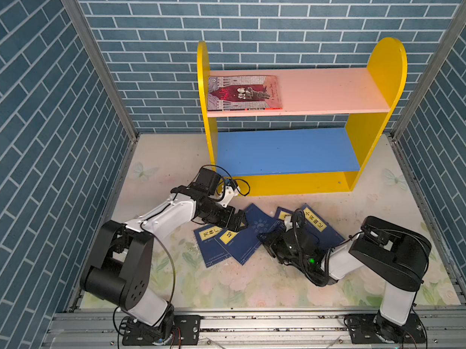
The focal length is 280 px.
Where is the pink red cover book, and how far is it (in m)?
(227, 92), 0.764 m
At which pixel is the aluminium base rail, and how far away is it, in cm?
(219, 334), 74.9 cm
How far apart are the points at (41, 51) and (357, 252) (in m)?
0.93
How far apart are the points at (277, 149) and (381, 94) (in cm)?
38.4
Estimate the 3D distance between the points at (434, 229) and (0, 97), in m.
1.34
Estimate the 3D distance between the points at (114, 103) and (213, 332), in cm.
92.2
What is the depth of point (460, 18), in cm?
87.2
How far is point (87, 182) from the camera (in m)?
0.94
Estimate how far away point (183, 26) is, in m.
0.92
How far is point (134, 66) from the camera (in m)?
1.03
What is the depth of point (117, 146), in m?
1.17
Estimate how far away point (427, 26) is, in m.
0.92
